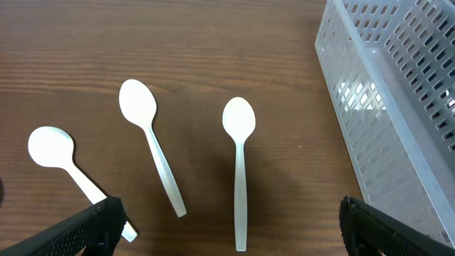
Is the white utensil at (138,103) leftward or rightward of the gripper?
Left.
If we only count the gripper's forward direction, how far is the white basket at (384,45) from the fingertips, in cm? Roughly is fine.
~29 centimeters.
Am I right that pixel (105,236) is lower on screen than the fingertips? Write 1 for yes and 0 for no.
1.
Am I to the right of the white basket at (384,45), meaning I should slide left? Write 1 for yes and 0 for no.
0
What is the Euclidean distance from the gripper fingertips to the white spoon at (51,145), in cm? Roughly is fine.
~23 centimeters.
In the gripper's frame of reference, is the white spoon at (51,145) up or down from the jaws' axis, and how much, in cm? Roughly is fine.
5 centimeters down.
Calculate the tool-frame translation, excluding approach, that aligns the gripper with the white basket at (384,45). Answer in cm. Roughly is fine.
23 centimeters to the right, 3 centimeters up.
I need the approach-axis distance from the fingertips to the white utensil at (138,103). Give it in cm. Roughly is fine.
~18 centimeters.
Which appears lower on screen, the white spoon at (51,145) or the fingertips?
The fingertips.
